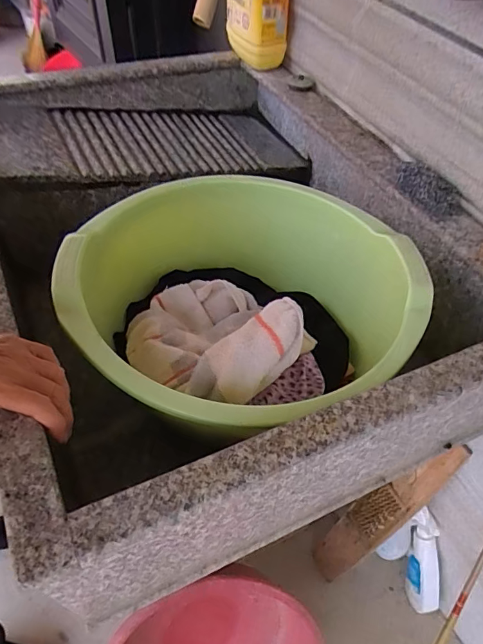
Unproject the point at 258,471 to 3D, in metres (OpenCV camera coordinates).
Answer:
(0.013, 0.117, 0.324)

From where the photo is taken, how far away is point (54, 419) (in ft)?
1.149

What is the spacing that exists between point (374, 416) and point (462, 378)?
0.099 meters

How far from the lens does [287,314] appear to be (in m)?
0.478

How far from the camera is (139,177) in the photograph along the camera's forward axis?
0.725 metres

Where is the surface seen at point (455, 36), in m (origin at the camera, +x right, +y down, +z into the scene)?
(0.254, -0.331, 0.563)

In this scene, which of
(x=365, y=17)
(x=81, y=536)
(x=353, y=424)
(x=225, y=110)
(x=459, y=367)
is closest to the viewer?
(x=81, y=536)

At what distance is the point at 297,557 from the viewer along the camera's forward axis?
3.130 feet

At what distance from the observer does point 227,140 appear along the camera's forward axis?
0.892 metres

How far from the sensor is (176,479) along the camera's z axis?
1.039 ft

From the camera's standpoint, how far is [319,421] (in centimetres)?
35.8

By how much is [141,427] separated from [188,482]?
0.291 m

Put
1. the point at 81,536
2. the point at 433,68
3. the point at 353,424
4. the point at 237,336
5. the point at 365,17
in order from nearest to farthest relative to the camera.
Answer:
the point at 81,536 → the point at 353,424 → the point at 237,336 → the point at 433,68 → the point at 365,17

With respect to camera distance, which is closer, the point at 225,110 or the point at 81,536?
the point at 81,536

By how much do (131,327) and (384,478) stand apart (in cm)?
37.7

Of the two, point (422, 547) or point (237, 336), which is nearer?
point (237, 336)

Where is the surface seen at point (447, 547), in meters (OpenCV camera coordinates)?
(0.416, 0.459, 0.828)

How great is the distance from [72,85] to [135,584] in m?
0.786

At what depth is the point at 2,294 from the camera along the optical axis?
1.436 ft

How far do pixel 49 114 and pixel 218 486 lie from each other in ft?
2.474

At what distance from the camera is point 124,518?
295 millimetres

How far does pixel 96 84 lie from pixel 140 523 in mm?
784

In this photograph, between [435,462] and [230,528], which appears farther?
[435,462]
